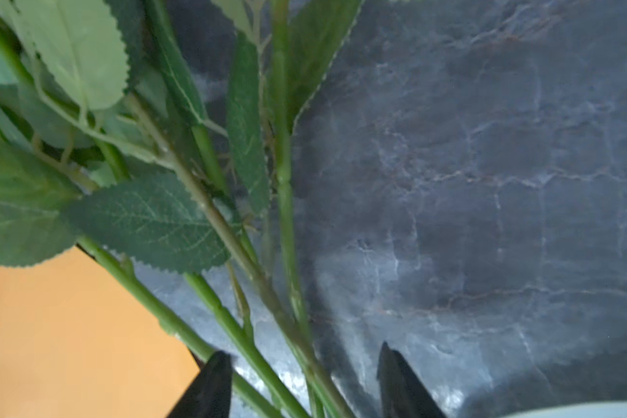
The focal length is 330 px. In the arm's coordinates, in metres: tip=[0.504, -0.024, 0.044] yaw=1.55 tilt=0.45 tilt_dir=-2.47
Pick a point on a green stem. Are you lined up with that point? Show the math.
Green stem: at (174, 326)
Spot straight below the gripper: (322, 320)
Error right in the picture ≈ -0.061 m
Error up in the picture ≈ -0.009 m
Picture right, in the arm's axes = (cos(yaw), sin(yaw)) = (cos(1.55), sin(1.55)) = (0.021, 1.000)
Picture up, in the arm's axes = (-sin(yaw), cos(yaw)) = (-1.000, 0.021)
Move = error right × picture right + error up × picture up = -0.061 × (0.021, 1.000) + (-0.009) × (-1.000, 0.021) = (0.008, -0.061) m
New position = tip + move = (0.504, -0.024) + (0.008, -0.061) = (0.512, -0.085) m
Length of the move = √(0.008² + (-0.061)²) = 0.062 m
Lined up (within 0.02 m)? 0.062 ≥ 0.02, so no
